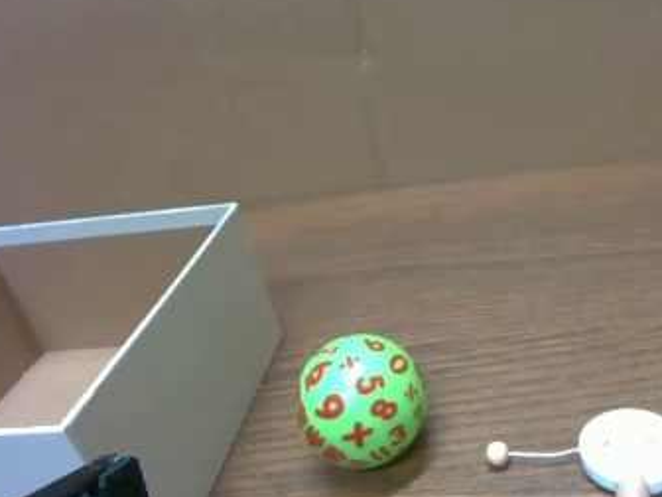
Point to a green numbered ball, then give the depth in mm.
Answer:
[361,403], 296 mm

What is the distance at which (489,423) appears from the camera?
33.4 centimetres

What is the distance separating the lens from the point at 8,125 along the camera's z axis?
26.77 inches

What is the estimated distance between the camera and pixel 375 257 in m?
0.53

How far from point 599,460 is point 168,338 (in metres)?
0.21

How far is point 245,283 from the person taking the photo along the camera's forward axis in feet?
1.33

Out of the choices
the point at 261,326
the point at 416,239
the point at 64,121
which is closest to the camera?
the point at 261,326

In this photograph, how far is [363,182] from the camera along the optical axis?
636mm

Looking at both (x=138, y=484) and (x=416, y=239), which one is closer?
(x=138, y=484)

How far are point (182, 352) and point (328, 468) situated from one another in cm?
9.6

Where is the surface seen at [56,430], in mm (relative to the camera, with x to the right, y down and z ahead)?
(-97, 66, 246)

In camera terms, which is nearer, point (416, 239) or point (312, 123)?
point (416, 239)

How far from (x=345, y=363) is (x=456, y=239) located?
24.0cm

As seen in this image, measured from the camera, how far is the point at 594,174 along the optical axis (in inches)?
22.31

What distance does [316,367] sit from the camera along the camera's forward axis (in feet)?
1.03

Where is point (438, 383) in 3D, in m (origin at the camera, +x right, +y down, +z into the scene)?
(0.064, 0.080, 0.372)

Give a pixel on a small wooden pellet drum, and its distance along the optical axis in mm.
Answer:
[635,474], 268 mm

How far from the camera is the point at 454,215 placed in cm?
55.7

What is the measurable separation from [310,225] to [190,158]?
14.7 cm
